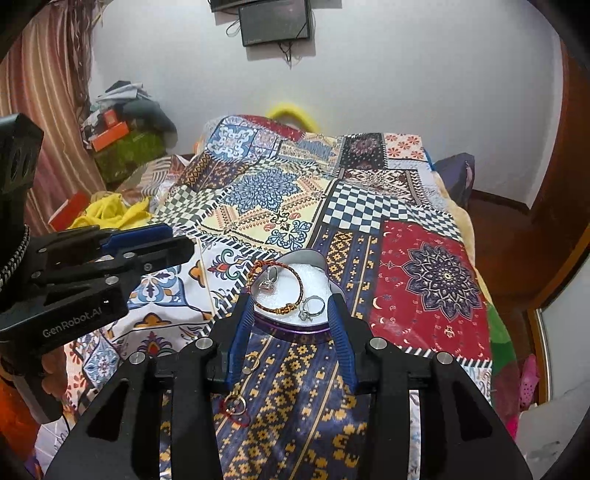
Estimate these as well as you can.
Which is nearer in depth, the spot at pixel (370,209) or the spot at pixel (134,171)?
spot at pixel (370,209)

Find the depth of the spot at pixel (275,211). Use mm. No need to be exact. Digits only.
342

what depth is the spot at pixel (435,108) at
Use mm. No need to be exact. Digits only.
969

